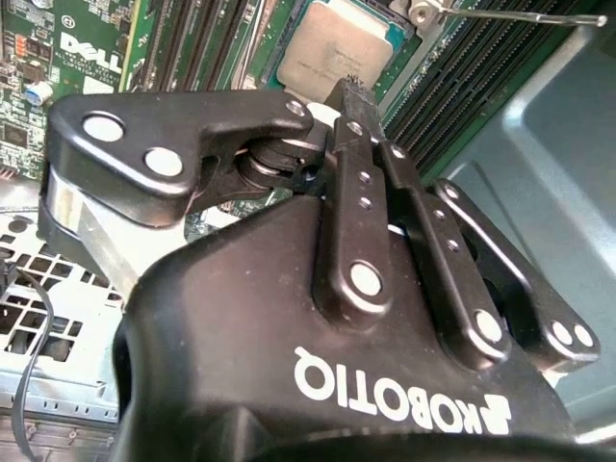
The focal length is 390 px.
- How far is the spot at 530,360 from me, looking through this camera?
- 8.3 centimeters
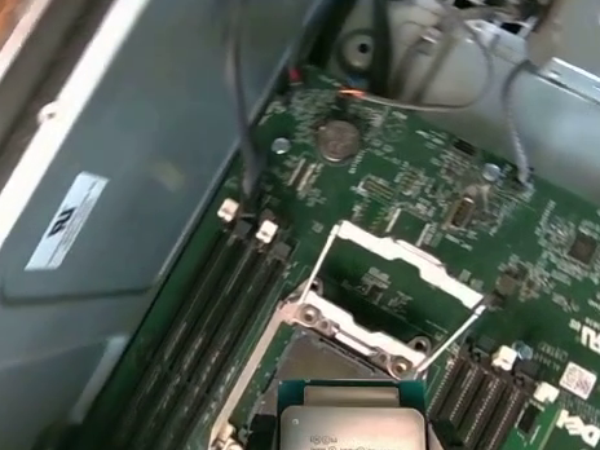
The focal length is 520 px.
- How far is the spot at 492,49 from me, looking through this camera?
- 26.3 centimeters
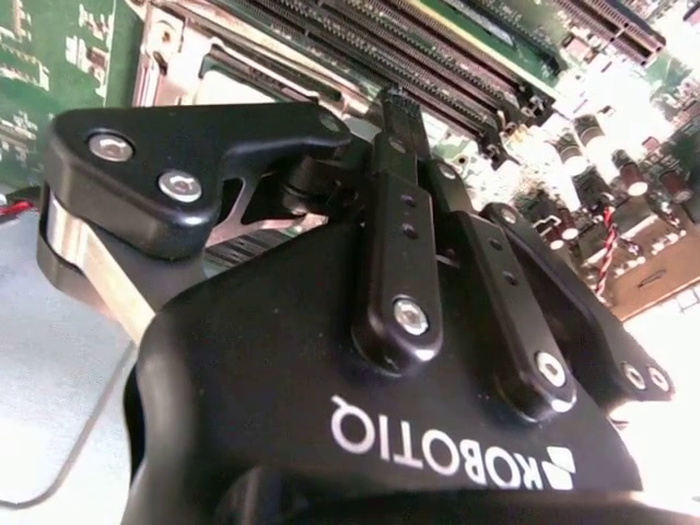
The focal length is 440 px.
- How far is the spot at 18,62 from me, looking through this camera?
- 16.2 centimeters
